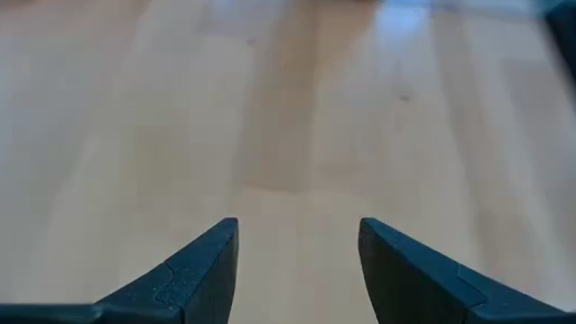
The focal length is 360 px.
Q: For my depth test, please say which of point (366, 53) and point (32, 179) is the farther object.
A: It's point (366, 53).
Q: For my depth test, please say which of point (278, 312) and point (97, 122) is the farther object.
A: It's point (97, 122).
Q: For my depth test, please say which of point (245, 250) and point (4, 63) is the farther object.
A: It's point (4, 63).
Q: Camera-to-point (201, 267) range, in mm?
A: Somewhere near 71 millimetres.
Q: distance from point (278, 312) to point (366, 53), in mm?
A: That's roughly 205 millimetres.
